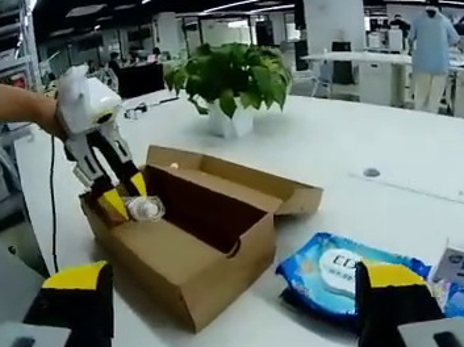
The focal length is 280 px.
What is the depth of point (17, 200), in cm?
179.6
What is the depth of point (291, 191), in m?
0.488
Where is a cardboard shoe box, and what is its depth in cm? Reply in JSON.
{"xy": [218, 262], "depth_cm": 27.1}
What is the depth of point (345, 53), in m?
3.636
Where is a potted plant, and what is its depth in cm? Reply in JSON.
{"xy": [235, 78], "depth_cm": 75.9}
